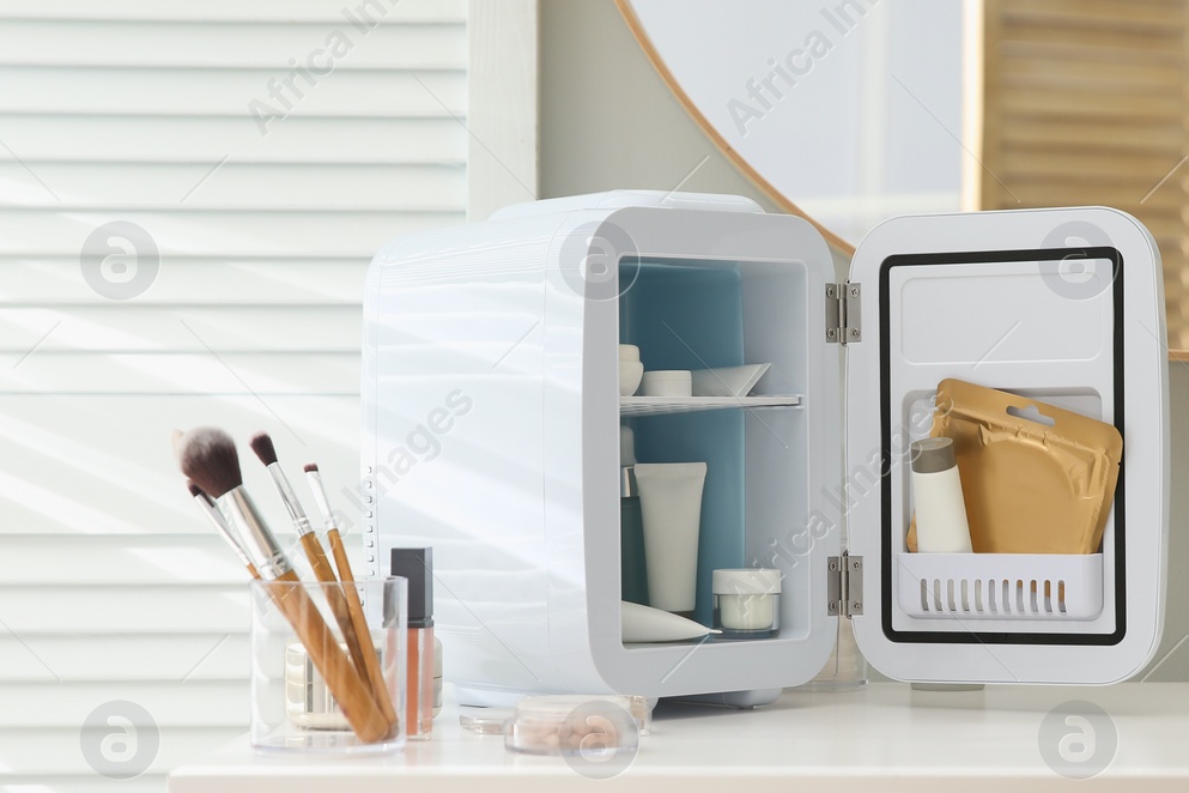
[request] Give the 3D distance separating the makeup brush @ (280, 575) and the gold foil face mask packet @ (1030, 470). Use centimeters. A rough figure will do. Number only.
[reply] 39
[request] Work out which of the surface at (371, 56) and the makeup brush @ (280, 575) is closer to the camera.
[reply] makeup brush @ (280, 575)
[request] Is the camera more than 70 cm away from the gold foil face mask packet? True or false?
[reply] True.
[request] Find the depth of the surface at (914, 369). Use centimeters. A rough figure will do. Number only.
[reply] 110
